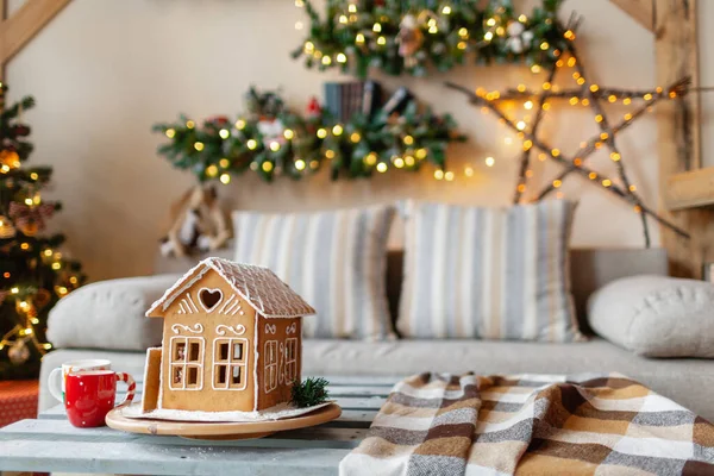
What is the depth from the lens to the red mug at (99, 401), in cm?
119.1
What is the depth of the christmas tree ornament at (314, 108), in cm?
284.6
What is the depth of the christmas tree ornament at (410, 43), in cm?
272.9
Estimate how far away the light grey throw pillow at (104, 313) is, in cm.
199.6
